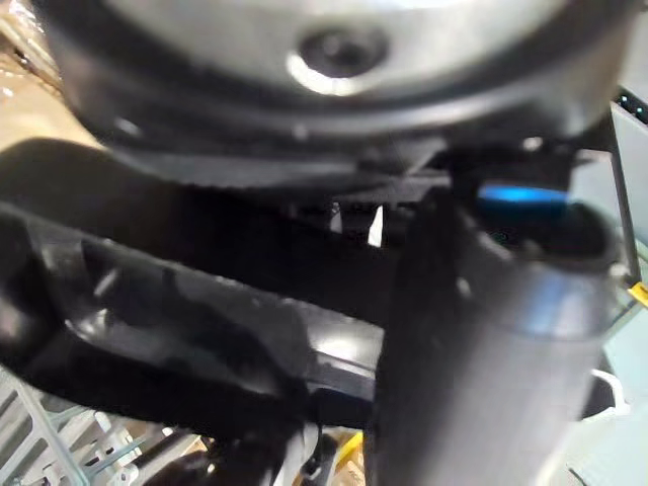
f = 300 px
depth reading for the spot at (548,51) = 1.8 in
camera-to-spot at (403,263) distance = 2.7 in
nearest to cam (the spot at (337,249)|the spot at (150,315)) = the spot at (337,249)
